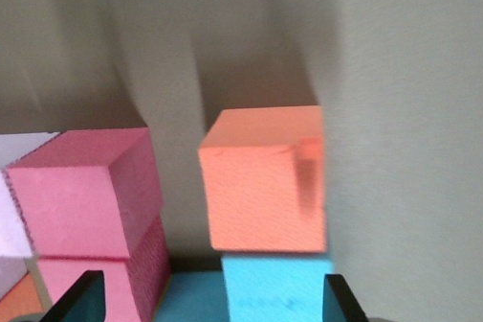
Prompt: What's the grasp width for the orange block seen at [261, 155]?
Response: Approx. 5.6cm.

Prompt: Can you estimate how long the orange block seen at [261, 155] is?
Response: Approx. 8.0cm.

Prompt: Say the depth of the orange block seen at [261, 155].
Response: Approx. 16.7cm.

